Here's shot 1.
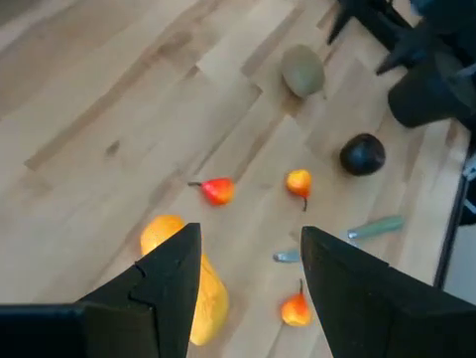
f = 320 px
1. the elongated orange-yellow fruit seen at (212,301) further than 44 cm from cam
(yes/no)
no
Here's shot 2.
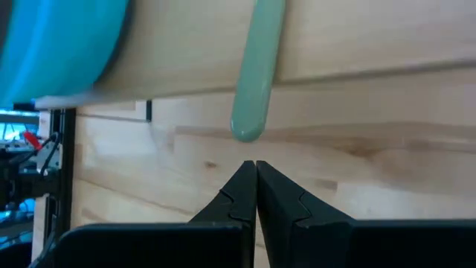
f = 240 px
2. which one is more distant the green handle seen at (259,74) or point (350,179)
point (350,179)
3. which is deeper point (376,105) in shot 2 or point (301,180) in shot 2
point (301,180) in shot 2
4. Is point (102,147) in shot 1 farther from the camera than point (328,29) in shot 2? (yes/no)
yes
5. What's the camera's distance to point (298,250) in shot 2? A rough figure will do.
approximately 5 cm
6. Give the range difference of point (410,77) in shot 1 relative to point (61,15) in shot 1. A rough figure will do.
approximately 17 cm
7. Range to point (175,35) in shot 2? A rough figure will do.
approximately 14 cm
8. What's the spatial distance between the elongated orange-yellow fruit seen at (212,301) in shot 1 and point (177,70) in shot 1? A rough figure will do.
approximately 27 cm
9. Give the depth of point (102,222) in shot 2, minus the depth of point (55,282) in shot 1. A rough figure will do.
18 cm
